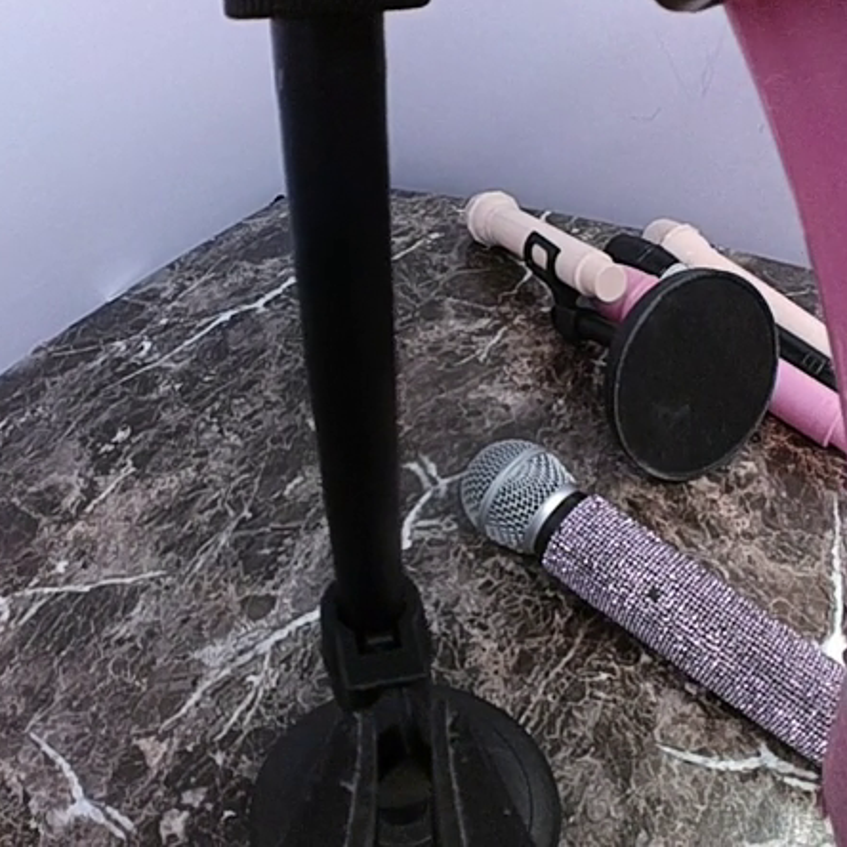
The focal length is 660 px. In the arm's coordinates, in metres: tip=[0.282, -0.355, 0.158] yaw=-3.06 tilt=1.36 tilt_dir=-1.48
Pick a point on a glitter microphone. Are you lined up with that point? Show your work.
Glitter microphone: at (523, 502)
Going straight down, the gripper lands at: (407, 753)
Offset right in the picture ≈ 0.049 m
Offset up in the picture ≈ 0.153 m
Picture right, in the arm's axes = (cos(yaw), sin(yaw)) = (cos(-3.06), sin(-3.06)) = (-0.997, -0.082)
Picture up, in the arm's axes = (-sin(yaw), cos(yaw)) = (0.082, -0.997)
Move = offset right × picture right + offset up × picture up = 0.049 × (-0.997, -0.082) + 0.153 × (0.082, -0.997) = (-0.036, -0.157) m
Target = tip + move = (0.282, -0.355) + (-0.036, -0.157) = (0.246, -0.512) m
Distance to move = √((-0.036)² + (-0.157)²) = 0.161 m
Lined up (within 0.02 m)? 0.161 ≥ 0.02, so no
